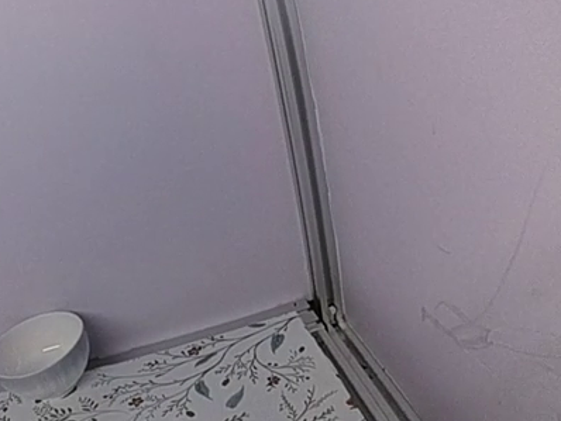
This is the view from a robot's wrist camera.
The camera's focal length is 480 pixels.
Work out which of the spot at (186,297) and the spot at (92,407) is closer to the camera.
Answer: the spot at (92,407)
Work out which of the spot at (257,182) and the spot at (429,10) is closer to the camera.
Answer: the spot at (429,10)
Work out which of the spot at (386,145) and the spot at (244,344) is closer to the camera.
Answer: the spot at (386,145)
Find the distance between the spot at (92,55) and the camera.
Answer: 44.5 centimetres
